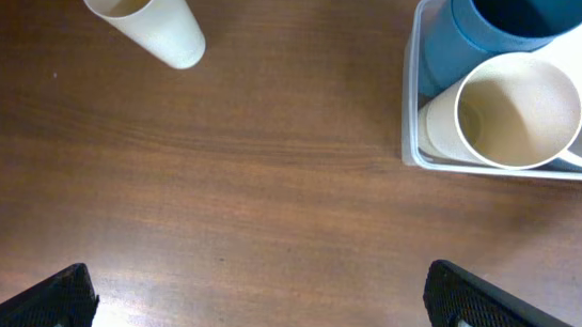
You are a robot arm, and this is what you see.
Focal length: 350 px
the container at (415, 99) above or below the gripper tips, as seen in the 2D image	above
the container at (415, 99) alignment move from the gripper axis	16 cm right / 3 cm down
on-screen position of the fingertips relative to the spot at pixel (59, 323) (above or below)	above
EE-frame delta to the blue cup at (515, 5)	23 cm right / 6 cm up / 28 cm forward
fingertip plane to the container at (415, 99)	27 cm
